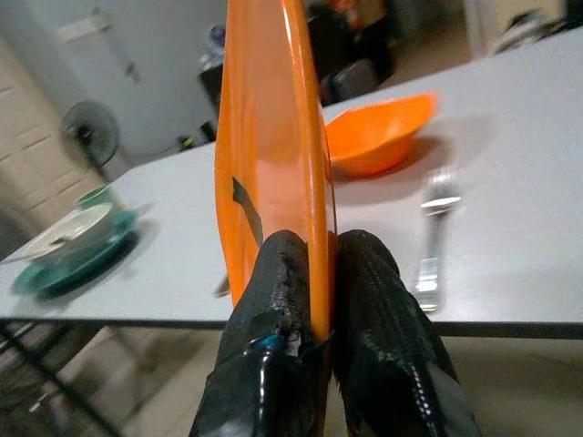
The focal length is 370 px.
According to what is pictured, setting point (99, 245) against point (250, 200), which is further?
point (99, 245)

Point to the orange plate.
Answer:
(274,155)

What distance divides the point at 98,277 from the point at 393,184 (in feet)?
1.55

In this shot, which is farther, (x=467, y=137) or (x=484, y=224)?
(x=467, y=137)

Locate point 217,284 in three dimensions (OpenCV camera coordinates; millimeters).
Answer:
(-84, 77, 423)

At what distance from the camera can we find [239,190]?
0.638 ft

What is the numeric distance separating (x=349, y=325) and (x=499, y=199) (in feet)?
1.10

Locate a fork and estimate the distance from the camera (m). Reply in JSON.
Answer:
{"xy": [436, 228], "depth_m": 0.346}

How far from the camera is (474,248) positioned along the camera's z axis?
30.7 cm

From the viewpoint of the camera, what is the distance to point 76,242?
23.33 inches

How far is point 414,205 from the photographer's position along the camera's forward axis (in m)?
0.39

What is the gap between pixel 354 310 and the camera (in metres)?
0.07

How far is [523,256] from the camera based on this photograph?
27.9cm

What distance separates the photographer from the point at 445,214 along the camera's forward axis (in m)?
0.36

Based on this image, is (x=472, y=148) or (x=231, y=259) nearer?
(x=231, y=259)

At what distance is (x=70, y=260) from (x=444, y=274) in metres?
0.57

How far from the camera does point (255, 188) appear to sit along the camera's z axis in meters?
0.18

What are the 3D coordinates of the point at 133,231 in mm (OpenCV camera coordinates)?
(-295, 28, 696)

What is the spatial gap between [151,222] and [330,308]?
68.9 centimetres
